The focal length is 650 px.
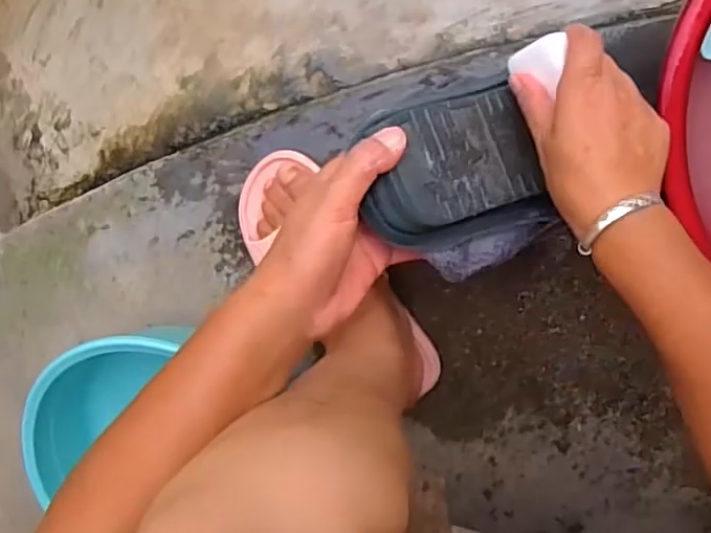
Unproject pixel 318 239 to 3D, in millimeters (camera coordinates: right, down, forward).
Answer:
(-21, -15, 354)

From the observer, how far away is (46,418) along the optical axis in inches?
22.57

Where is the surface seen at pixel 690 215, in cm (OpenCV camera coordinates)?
(23.2, -4.0, 40.8)

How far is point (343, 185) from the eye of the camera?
35.4cm

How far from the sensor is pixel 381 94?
550 millimetres

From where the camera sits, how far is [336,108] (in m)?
0.555

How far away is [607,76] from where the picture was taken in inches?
14.45

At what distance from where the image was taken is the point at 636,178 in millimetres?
356

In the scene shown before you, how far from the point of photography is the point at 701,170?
48.6 centimetres

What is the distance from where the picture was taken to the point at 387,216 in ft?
1.256

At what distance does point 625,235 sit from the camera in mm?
337

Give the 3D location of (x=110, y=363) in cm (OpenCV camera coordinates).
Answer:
(-25.6, 9.3, 62.9)
